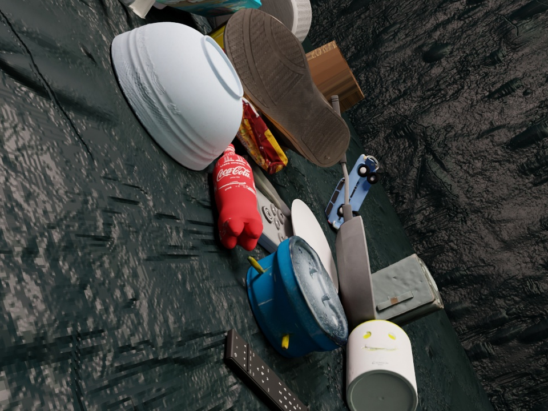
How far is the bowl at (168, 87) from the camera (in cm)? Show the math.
Opposite edges: (133, 28), (218, 156)
Actual size ~ 15.1 cm
Apparent size = sqrt((218 - 133)**2 + (156 - 28)**2) = 154 px
Focal length ~ 520 px
Distance from the camera = focal length * actual size / apparent size = 520 * 15.1 / 154 = 51.0 cm
